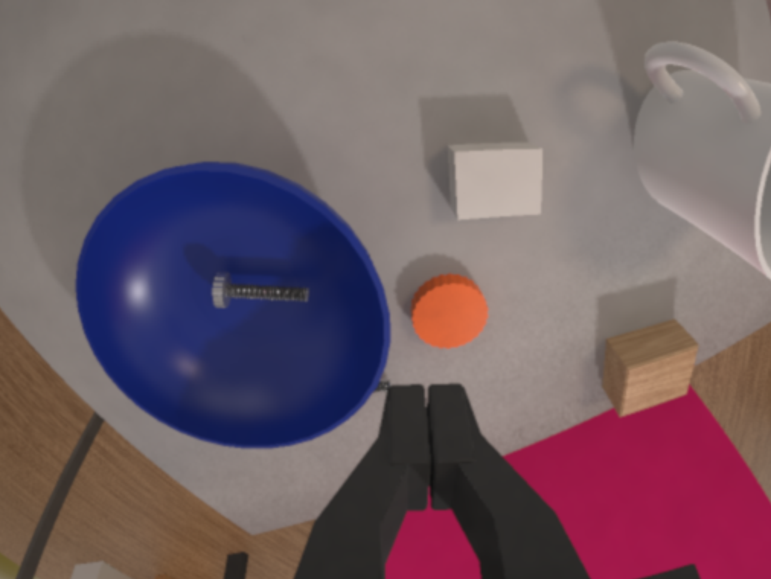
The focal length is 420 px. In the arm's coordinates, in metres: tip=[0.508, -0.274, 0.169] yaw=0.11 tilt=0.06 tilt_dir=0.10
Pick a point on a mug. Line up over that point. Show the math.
Mug: pixel (735, 156)
Going straight down, the gripper lands at: (396, 237)
Offset right in the image ≈ 0.131 m
Offset up in the image ≈ 0.072 m
Image right, in the arm's axes = (cos(yaw), sin(yaw)) = (cos(0.11), sin(0.11)) = (0.994, 0.110)
Image up, in the arm's axes = (-sin(yaw), cos(yaw)) = (-0.110, 0.994)
Move = offset right · image right + offset up · image up = 0.131 · (0.994, 0.110) + 0.072 · (-0.110, 0.994) = (0.122, 0.086) m
Target = tip + move = (0.508, -0.274) + (0.122, 0.086) = (0.630, -0.188) m
Length of the move = √(0.122² + 0.086²) = 0.149 m
Lined up already (within 0.02 m)? 0.149 ≥ 0.02, so no
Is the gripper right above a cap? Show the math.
Cap: pixel (448, 311)
Going straight down, the gripper lands at: (396, 237)
Offset right in the image ≈ 0.028 m
Offset up in the image ≈ -0.039 m
Image right, in the arm's axes = (cos(yaw), sin(yaw)) = (cos(0.11), sin(0.11)) = (0.994, 0.110)
Image up, in the arm's axes = (-sin(yaw), cos(yaw)) = (-0.110, 0.994)
Move = offset right · image right + offset up · image up = 0.028 · (0.994, 0.110) + (-0.039) · (-0.110, 0.994) = (0.032, -0.036) m
Target = tip + move = (0.508, -0.274) + (0.032, -0.036) = (0.540, -0.310) m
Length of the move = √(0.032² + (-0.036)²) = 0.048 m
Lined up (within 0.02 m)? 0.048 ≥ 0.02, so no
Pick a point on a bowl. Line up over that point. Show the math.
Bowl: pixel (247, 345)
Going straight down, the gripper lands at: (396, 237)
Offset right in the image ≈ -0.092 m
Offset up in the image ≈ -0.061 m
Image right, in the arm's axes = (cos(yaw), sin(yaw)) = (cos(0.11), sin(0.11)) = (0.994, 0.110)
Image up, in the arm's axes = (-sin(yaw), cos(yaw)) = (-0.110, 0.994)
Move = offset right · image right + offset up · image up = -0.092 · (0.994, 0.110) + (-0.061) · (-0.110, 0.994) = (-0.085, -0.071) m
Target = tip + move = (0.508, -0.274) + (-0.085, -0.071) = (0.423, -0.345) m
Length of the move = √((-0.085)² + (-0.071)²) = 0.111 m
Lined up already (within 0.02 m)? 0.111 ≥ 0.02, so no
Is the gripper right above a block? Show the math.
Block: pixel (495, 180)
Going straight down, the gripper lands at: (396, 237)
Offset right in the image ≈ 0.045 m
Offset up in the image ≈ 0.036 m
Image right, in the arm's axes = (cos(yaw), sin(yaw)) = (cos(0.11), sin(0.11)) = (0.994, 0.110)
Image up, in the arm's axes = (-sin(yaw), cos(yaw)) = (-0.110, 0.994)
Move = offset right · image right + offset up · image up = 0.045 · (0.994, 0.110) + 0.036 · (-0.110, 0.994) = (0.041, 0.041) m
Target = tip + move = (0.508, -0.274) + (0.041, 0.041) = (0.549, -0.233) m
Length of the move = √(0.041² + 0.041²) = 0.058 m
Lined up (within 0.02 m)? 0.058 ≥ 0.02, so no
